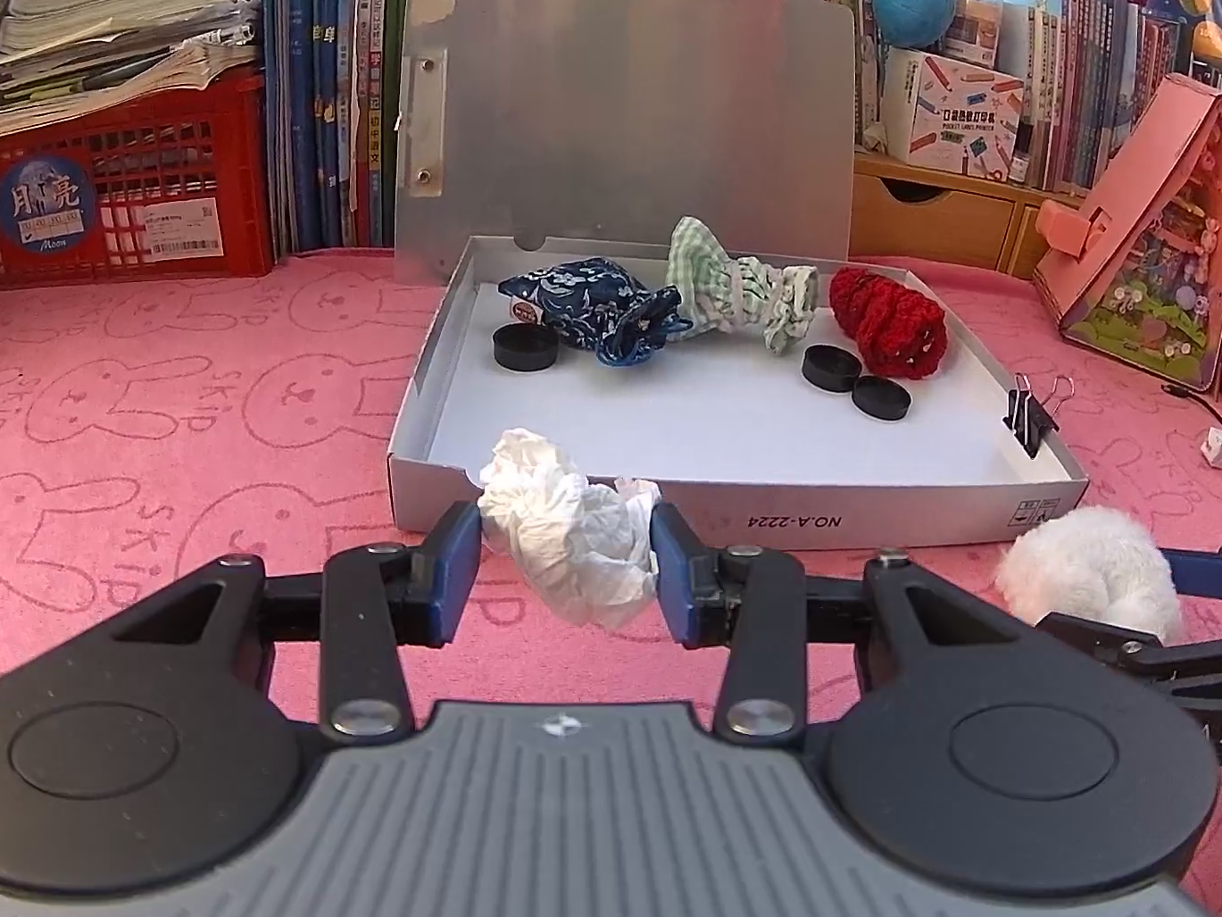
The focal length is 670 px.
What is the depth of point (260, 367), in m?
0.332
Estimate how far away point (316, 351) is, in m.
0.350
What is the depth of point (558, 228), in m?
0.441
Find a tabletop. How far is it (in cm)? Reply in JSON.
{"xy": [120, 428], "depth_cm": 27.5}
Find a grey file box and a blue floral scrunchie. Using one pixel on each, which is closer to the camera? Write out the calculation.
Grey file box: pixel (745, 517), depth ≈ 23.2 cm
Blue floral scrunchie: pixel (594, 312), depth ≈ 34.3 cm
Depths: 23.2 < 34.3
Answer: grey file box
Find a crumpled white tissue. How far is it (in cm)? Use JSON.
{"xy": [576, 535], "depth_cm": 13.5}
